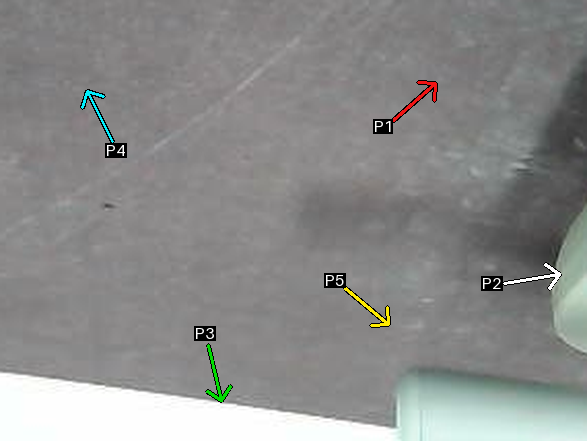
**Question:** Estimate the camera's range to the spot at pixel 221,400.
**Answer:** 70.8 cm

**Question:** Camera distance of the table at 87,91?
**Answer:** 36.8 cm

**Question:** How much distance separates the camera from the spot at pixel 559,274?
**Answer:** 37.5 cm

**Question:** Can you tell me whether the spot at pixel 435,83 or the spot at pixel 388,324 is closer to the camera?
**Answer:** The spot at pixel 435,83

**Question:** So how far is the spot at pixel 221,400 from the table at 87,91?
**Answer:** 38.8 cm

